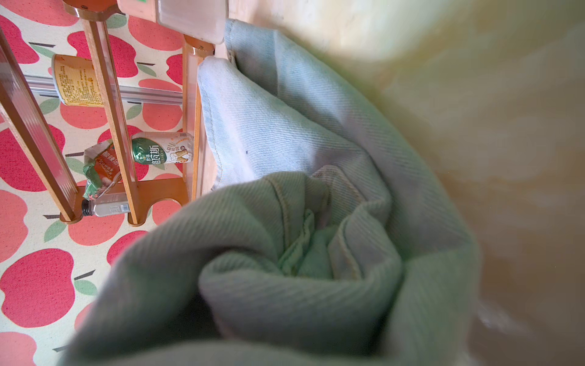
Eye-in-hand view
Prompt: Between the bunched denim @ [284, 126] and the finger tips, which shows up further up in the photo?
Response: The bunched denim @ [284, 126].

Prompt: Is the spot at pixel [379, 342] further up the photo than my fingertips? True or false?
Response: False.

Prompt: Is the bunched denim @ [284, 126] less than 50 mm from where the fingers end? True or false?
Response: False.

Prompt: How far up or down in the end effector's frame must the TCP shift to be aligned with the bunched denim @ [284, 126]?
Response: 63 mm up.

